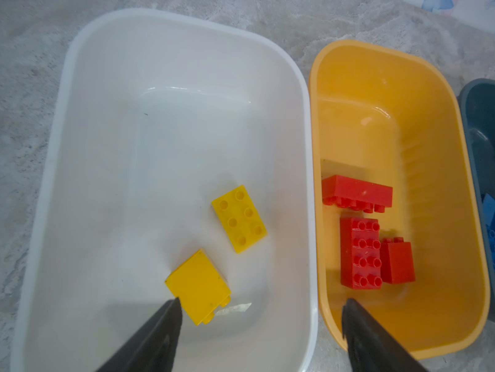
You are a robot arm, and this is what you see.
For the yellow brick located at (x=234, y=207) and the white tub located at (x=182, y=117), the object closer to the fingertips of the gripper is the yellow brick.
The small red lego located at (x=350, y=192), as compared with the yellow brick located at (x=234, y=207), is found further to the right in the image.
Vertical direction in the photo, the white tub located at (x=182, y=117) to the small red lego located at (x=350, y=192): down.
